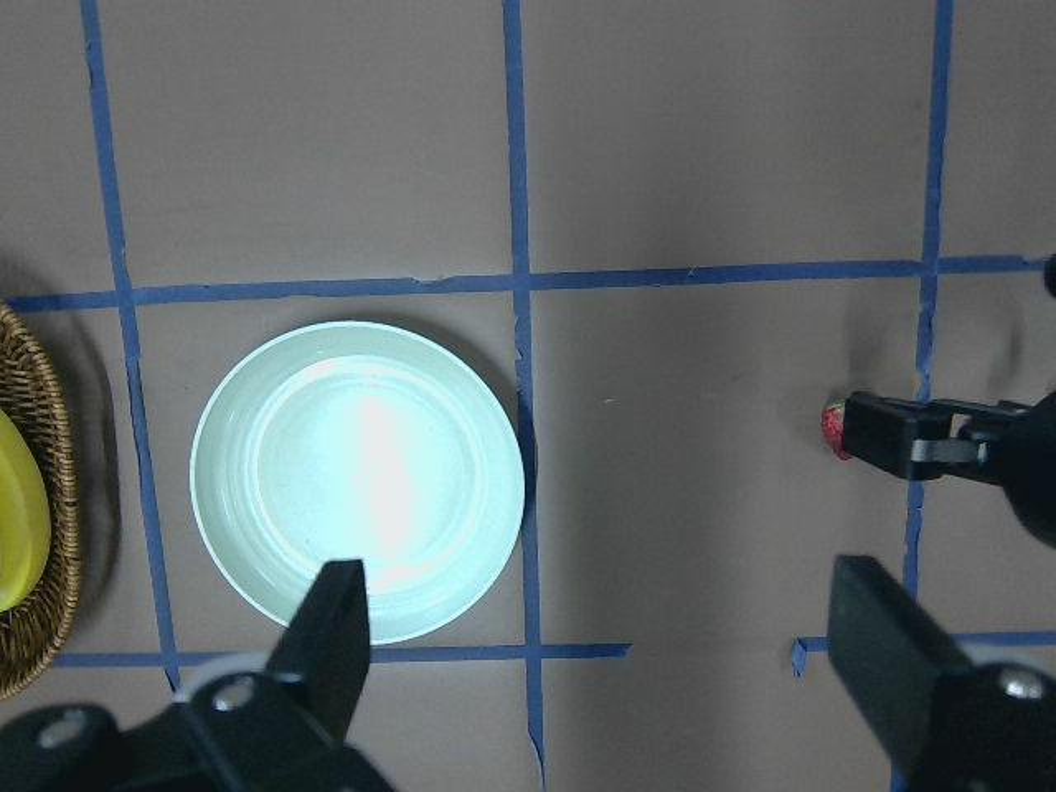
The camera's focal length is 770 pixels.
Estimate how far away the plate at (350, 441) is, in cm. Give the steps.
Real size ≈ 19.8 cm
Edges: (194, 446), (522, 512)
Size in the image = sqrt((522 - 194)^2 + (512 - 446)^2) = 335 px
Depth = focal length * real size / size in the image = 770 * 19.8 / 335 = 45.5 cm
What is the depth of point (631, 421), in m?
0.466
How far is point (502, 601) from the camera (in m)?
0.490
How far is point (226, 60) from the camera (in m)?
0.429
